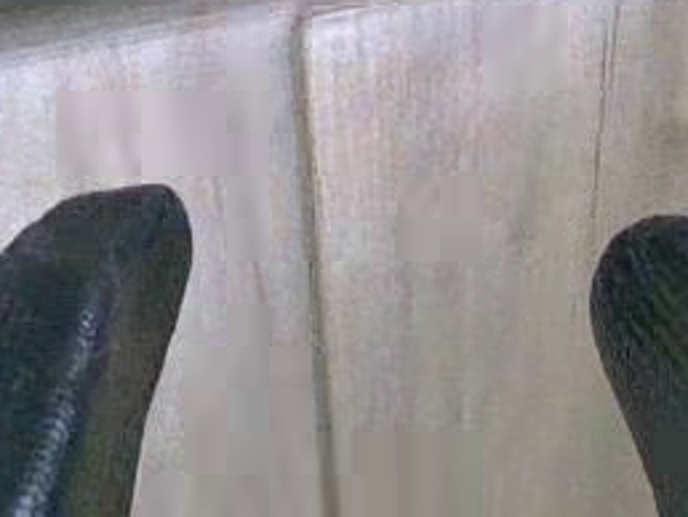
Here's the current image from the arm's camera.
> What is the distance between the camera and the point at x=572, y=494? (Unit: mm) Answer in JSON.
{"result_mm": 645}
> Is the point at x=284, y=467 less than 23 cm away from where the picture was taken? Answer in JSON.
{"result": false}
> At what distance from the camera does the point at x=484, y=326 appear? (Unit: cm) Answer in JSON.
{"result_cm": 54.3}
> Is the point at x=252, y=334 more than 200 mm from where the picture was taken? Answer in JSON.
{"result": true}
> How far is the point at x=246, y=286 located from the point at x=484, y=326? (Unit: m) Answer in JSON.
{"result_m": 0.131}
